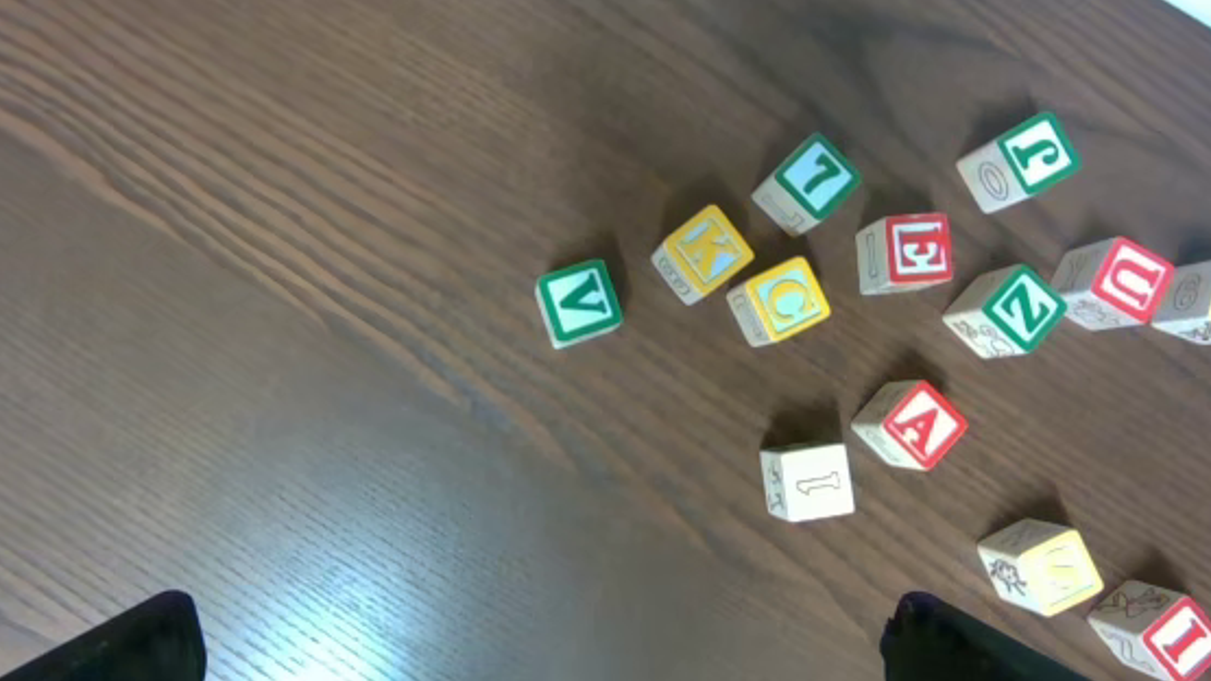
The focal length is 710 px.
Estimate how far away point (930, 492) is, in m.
0.34
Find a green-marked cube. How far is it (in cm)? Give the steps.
Pixel: (579, 304)
Edge pixels: (542, 315), (614, 291)
Size in the image = √((614 − 542)² + (315 − 291)²) = 76 px
Physical size ≈ 3.3 cm
Distance from the camera = focal length × physical size ÷ size in the image = 710 × 3.3 ÷ 76 = 30.8 cm
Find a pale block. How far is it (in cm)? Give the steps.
Pixel: (806, 472)
Edge pixels: (767, 488), (849, 476)
Size in the image = √((849 − 767)² + (488 − 476)²) = 83 px
Physical size ≈ 3.5 cm
Distance from the camera = focal length × physical size ÷ size in the image = 710 × 3.5 ÷ 83 = 29.9 cm
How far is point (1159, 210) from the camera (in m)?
0.35
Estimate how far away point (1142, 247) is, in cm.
31.4
